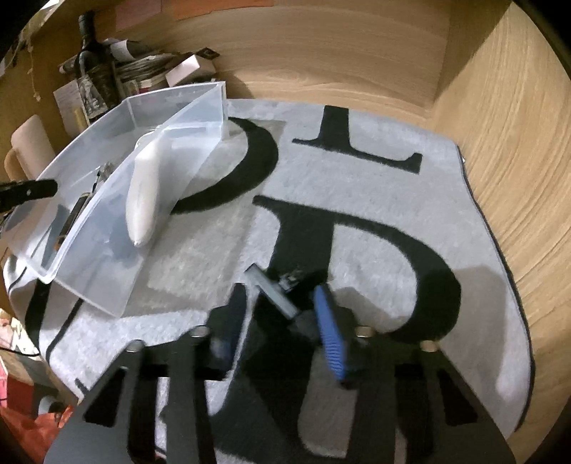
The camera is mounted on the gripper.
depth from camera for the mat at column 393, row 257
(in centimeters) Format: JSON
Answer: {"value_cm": 15.4}
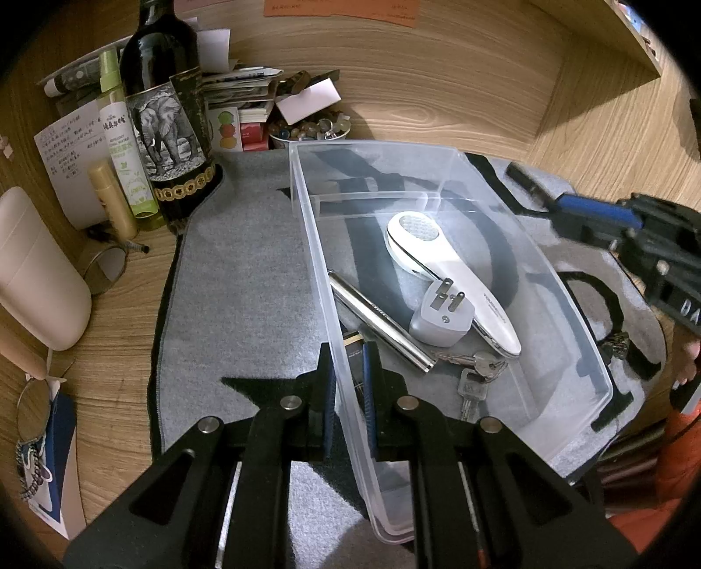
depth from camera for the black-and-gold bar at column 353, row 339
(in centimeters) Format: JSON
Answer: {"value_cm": 17.1}
